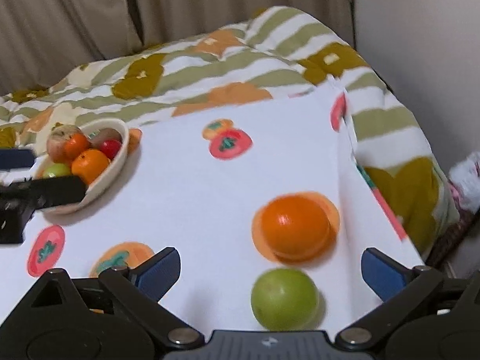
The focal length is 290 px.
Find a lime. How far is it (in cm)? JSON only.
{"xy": [284, 299], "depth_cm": 19.6}
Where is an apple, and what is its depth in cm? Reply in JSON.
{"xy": [61, 138], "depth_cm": 37.6}
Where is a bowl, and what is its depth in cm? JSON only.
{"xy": [106, 175], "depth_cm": 34.3}
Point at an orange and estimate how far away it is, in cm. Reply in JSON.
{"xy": [295, 226], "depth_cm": 24.0}
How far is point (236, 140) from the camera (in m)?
0.40
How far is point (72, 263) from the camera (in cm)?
29.3
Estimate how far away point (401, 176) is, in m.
0.53
